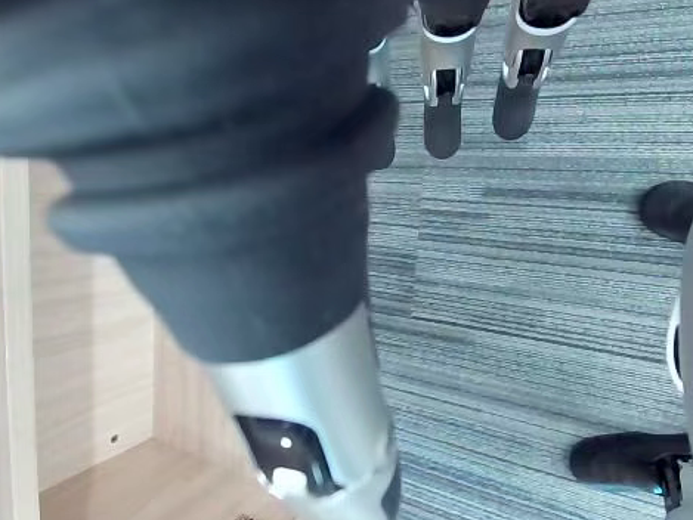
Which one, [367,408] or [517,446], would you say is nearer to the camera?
[367,408]

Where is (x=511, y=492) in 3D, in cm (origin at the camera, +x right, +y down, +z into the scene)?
(23.0, 32.4, 61.3)

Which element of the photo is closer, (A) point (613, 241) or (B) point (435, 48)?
(B) point (435, 48)

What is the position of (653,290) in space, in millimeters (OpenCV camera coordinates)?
(362, 36, 509)

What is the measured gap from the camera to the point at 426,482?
0.68 meters

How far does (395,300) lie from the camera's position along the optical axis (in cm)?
67.5

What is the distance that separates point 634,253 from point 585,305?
0.08 metres

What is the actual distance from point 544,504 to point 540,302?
277mm

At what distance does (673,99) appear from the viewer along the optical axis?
48.2 cm

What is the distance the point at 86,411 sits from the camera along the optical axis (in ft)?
2.41

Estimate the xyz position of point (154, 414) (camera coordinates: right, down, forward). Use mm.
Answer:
(-347, 280, 838)

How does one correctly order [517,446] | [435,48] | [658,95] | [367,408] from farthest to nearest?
[517,446], [658,95], [435,48], [367,408]

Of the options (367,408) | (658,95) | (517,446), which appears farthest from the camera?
(517,446)

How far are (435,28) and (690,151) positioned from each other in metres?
0.51

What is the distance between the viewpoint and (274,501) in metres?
0.69

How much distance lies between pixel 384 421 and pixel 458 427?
0.64 meters

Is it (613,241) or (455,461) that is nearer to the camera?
(613,241)

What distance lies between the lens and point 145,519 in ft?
2.08

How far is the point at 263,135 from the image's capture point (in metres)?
0.04

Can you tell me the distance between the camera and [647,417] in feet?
1.72

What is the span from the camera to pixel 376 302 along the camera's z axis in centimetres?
69.1

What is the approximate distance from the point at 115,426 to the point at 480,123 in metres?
0.76

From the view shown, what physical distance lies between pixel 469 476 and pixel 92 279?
0.64 metres
